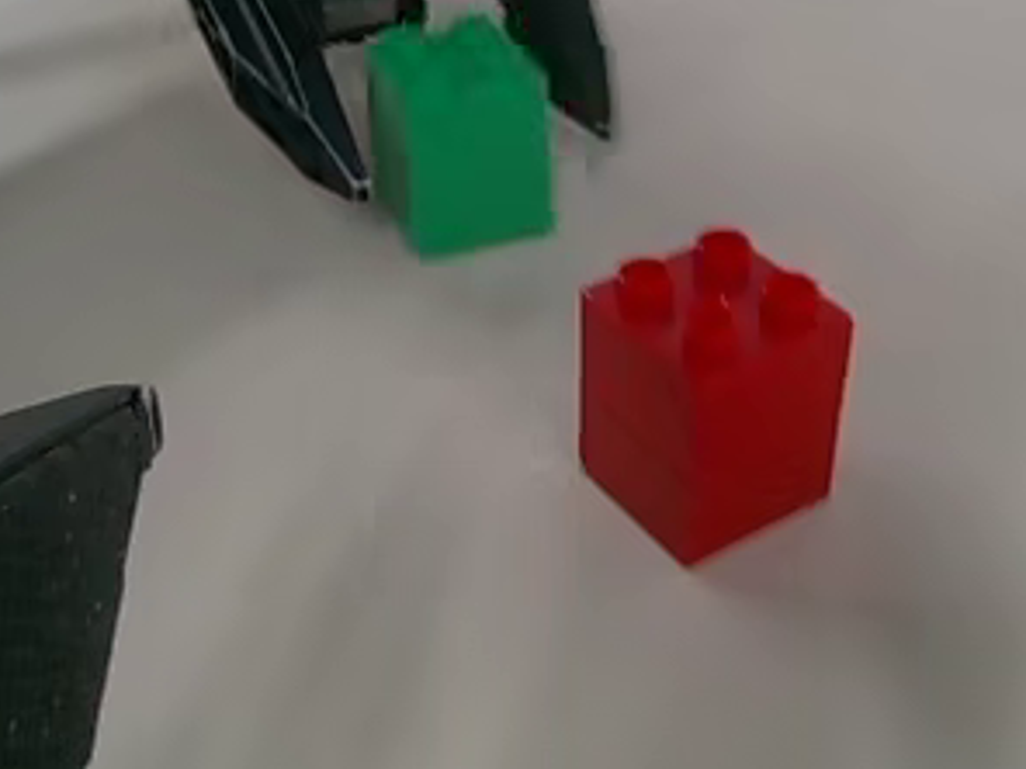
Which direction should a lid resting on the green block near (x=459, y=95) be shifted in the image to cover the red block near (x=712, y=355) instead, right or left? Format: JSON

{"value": "right"}

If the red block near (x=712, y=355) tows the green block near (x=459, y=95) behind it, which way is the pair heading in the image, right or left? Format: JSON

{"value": "right"}

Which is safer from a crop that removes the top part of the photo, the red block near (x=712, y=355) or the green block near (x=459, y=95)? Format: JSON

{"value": "the red block"}

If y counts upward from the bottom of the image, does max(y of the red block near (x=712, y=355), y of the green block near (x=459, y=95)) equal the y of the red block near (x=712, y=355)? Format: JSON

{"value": "no"}

